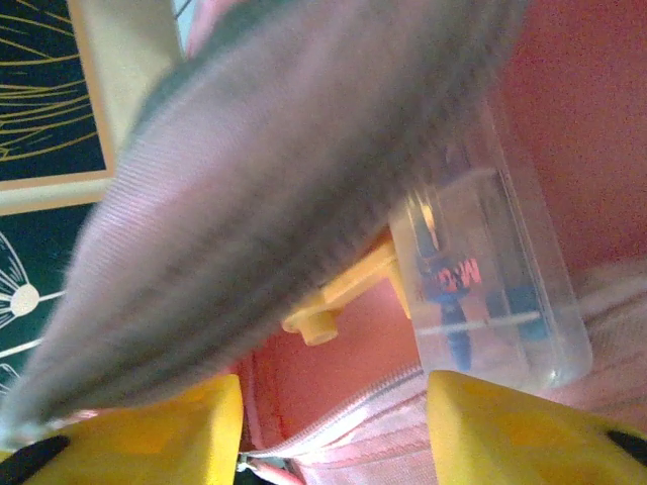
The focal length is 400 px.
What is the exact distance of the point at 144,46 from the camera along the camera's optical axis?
0.572 meters

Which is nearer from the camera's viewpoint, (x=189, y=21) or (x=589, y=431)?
(x=589, y=431)

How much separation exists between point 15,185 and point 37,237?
0.071m

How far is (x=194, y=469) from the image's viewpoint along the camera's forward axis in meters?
0.065

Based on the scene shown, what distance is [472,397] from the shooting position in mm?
75

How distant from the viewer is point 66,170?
1.765ft

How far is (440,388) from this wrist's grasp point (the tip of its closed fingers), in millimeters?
25

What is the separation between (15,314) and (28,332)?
1.17 inches

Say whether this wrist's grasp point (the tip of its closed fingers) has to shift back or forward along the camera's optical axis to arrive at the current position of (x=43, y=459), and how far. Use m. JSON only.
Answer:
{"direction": "back", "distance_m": 0.034}

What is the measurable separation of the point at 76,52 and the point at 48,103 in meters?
0.080

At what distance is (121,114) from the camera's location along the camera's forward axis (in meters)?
0.568

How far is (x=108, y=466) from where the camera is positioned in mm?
59

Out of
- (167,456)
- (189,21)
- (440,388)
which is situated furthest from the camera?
(189,21)

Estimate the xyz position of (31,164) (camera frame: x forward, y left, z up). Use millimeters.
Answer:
(516, 381, 108)

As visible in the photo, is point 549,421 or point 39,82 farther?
point 39,82

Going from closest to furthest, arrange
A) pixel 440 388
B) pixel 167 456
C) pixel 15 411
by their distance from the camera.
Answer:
pixel 167 456, pixel 440 388, pixel 15 411

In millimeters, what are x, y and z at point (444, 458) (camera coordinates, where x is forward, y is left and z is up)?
(81, -25, -43)

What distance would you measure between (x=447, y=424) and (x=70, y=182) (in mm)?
607

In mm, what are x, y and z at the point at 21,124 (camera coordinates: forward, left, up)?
(507, 387, 157)

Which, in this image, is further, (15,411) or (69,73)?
(69,73)

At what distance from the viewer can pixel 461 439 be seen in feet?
0.229

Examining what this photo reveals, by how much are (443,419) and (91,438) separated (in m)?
0.064

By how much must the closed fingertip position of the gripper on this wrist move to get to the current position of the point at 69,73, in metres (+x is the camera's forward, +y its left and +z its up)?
(0.437, 0.343, 0.267)

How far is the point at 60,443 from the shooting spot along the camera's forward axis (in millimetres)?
63

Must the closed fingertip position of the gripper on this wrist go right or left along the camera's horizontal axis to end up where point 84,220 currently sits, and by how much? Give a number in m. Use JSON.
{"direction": "left", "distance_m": 0.337}

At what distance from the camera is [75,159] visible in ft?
1.781

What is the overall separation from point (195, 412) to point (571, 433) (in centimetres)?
6.3
